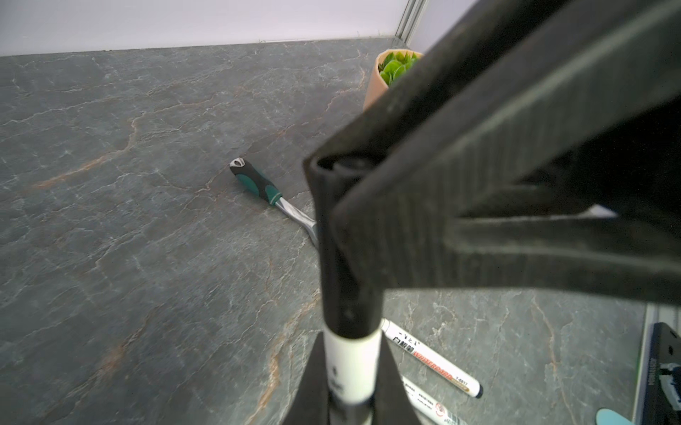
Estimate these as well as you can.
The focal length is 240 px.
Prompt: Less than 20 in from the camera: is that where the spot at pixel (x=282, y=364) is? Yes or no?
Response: yes

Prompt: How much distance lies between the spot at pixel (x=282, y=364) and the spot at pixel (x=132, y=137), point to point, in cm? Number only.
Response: 27.7

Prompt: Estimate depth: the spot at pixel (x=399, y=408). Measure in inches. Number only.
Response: 2.6

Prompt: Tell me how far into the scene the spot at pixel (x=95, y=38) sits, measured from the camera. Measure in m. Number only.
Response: 0.321

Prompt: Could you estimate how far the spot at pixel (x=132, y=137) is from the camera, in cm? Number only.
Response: 26.5

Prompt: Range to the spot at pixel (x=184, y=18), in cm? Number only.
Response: 36.4

